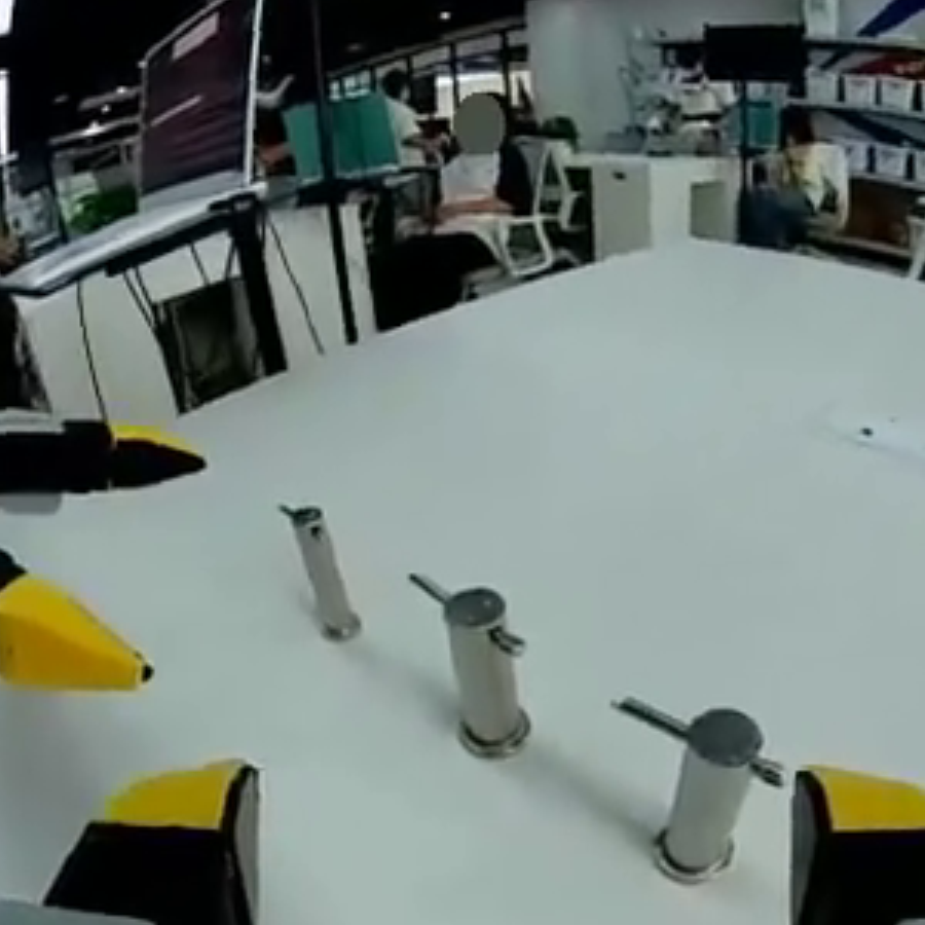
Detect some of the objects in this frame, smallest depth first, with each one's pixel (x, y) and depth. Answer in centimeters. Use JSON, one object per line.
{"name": "silver metal cylinder", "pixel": [713, 784], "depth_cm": 14.8}
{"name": "silver metal cylinder", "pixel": [494, 723], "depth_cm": 21.7}
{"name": "silver metal cylinder", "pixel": [337, 618], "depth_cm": 27.9}

